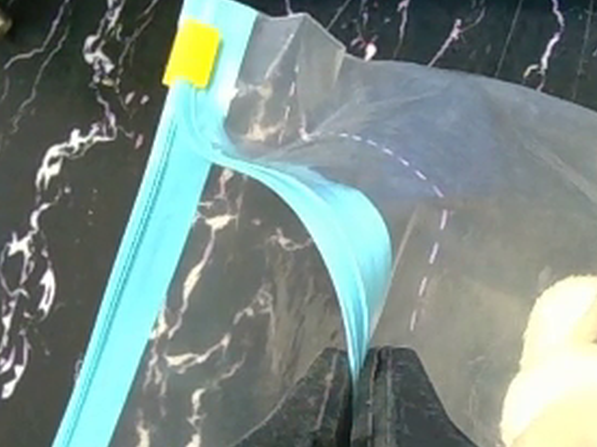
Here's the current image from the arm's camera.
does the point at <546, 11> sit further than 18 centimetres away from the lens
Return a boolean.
True
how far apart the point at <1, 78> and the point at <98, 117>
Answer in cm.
Approx. 9.3 centimetres
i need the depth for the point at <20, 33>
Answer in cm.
Approx. 60.9 centimetres
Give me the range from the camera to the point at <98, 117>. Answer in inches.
Approx. 21.9 inches
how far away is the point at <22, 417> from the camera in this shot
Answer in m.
Approx. 0.539 metres
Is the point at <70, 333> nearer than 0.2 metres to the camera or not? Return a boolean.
False
